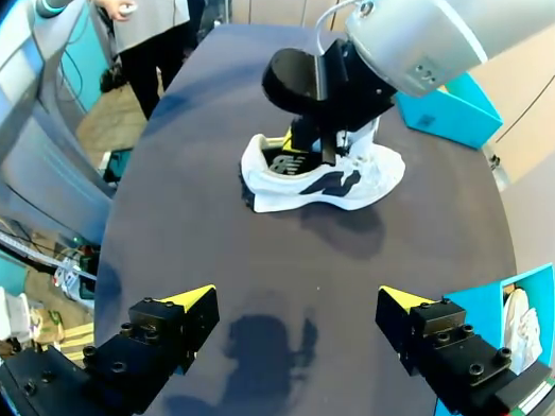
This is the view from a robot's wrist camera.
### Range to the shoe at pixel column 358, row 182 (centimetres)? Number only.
33.3

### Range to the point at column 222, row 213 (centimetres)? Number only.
36.4

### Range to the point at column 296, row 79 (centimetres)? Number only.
17.3

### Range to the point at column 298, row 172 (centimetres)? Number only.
32.6

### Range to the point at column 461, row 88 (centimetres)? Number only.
50.1

